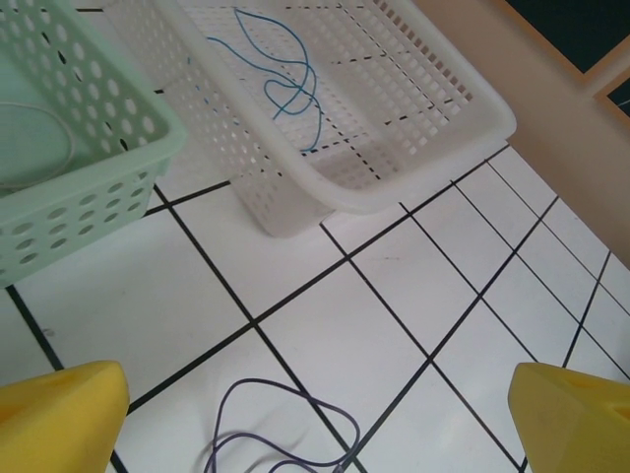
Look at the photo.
Prompt: Which of the spot at (363, 325) and the spot at (476, 191) is the camera farther from? Reply in plain English.
Response: The spot at (476, 191) is farther.

Prompt: I'd like the distance from the camera to the spot at (204, 284). Reply in plain English.
Response: The camera is 24.9 centimetres from the spot at (204, 284).

Prompt: Tell me the depth offset from the spot at (179, 284) to the spot at (471, 414). Reply in plain English.
Response: by 4.6 centimetres

Prompt: Does the spot at (411, 163) appear closer to the camera than the spot at (601, 395) in this picture? Return a boolean.
Response: False

Prompt: Compute the norm of the vector from the spot at (471, 414) to the spot at (476, 191). Reply in plain English.
Response: roughly 26.2 centimetres

Prompt: What's the distance between the spot at (179, 284) and the spot at (411, 163)? Reply in plain English.
Response: It comes to 26.6 centimetres.

Prompt: I'd like to know the distance between the spot at (601, 395) and the spot at (204, 284). Reply in plain English.
Response: They're about 21.6 centimetres apart.

